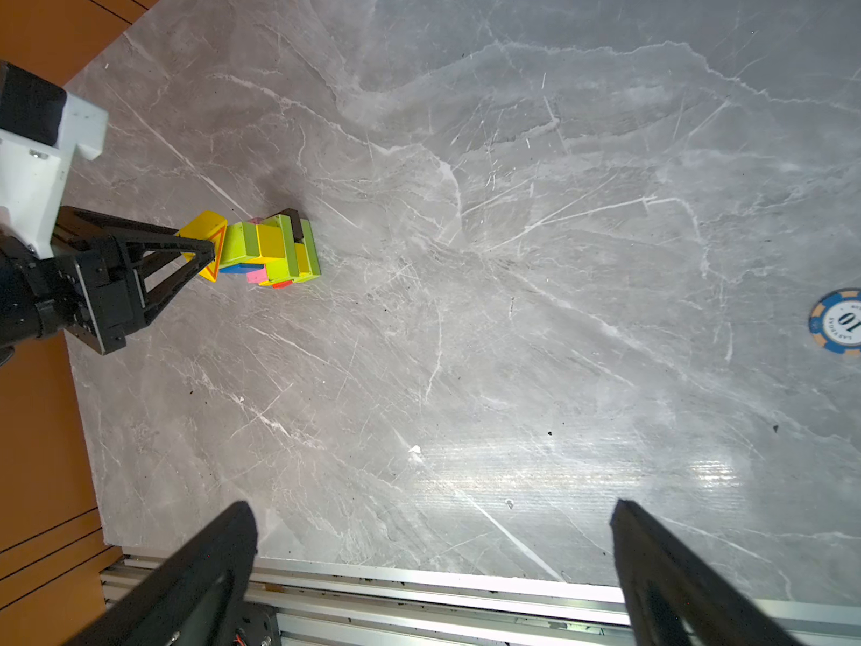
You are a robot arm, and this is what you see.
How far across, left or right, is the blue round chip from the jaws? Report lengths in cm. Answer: right: 28.0
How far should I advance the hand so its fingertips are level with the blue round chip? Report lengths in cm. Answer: 14.9
